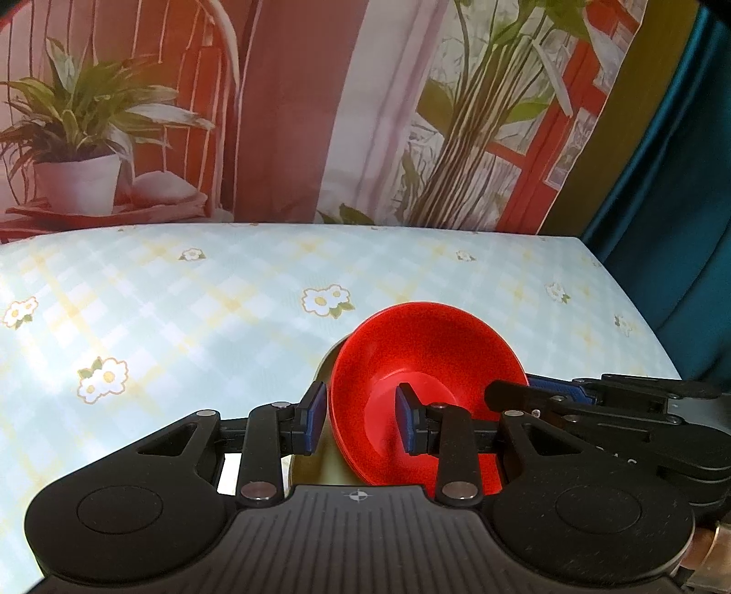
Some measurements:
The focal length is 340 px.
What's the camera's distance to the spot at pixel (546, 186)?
Roughly 45.3cm
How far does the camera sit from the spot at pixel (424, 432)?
Roughly 10.2cm
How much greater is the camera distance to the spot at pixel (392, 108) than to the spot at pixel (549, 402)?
Roughly 20.5cm
